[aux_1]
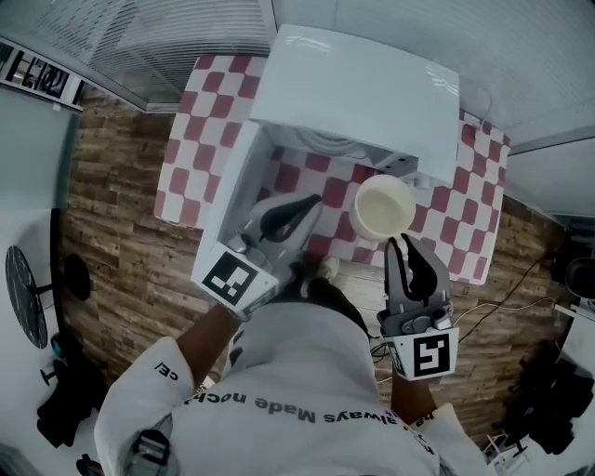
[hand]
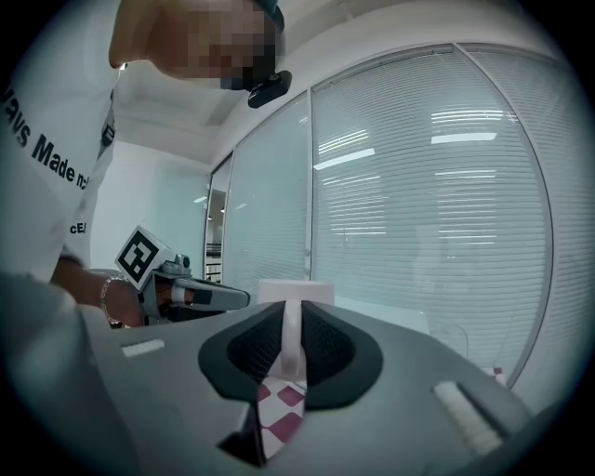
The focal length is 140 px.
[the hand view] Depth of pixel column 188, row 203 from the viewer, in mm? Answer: roughly 2089 millimetres
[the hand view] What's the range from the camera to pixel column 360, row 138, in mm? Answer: roughly 589 millimetres
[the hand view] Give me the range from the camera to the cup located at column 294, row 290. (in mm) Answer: roughly 116 millimetres
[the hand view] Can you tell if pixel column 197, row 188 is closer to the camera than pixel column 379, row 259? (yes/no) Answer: no
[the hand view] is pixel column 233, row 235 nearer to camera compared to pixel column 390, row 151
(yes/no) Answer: no
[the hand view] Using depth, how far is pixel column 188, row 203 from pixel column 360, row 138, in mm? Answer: roughly 2689 millimetres
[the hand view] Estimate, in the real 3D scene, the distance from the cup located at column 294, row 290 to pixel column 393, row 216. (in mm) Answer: roughly 552 millimetres
